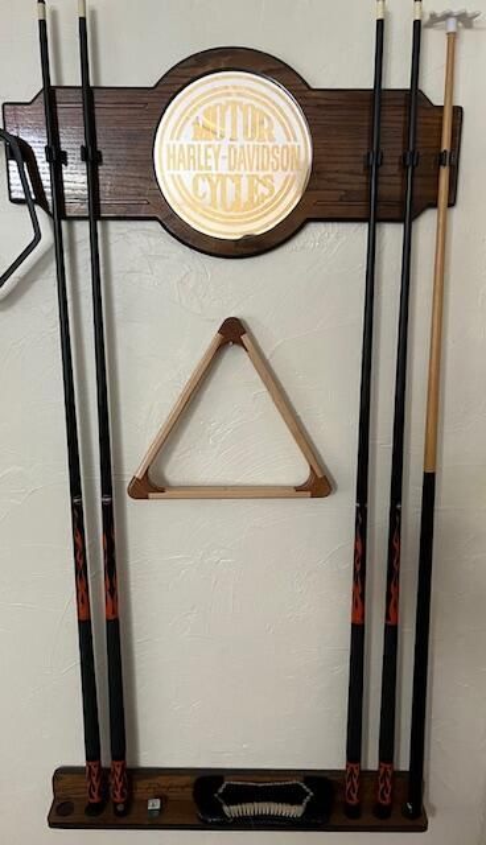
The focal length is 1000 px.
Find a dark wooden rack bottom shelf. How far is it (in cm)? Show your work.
Pixel: (186, 810)
Opposite edges: (54, 799), (424, 815)
Size in the image = √((424 − 54)² + (815 − 799)²) = 370 px
Physical size ≈ 68.2 cm
Depth = focal length × physical size / size in the image = 1000 × 68.2 / 370 = 184.3 cm
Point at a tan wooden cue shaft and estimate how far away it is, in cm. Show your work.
Pixel: (440, 266)
Opposite edges: (428, 472), (452, 32)
Size in the image = √((452 − 428)² + (472 − 32)²) = 441 px
Physical size ≈ 74.7 cm
Depth = focal length × physical size / size in the image = 1000 × 74.7 / 441 = 169.4 cm
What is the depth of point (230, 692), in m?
1.859
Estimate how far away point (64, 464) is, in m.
1.772
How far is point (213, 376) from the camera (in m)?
1.742
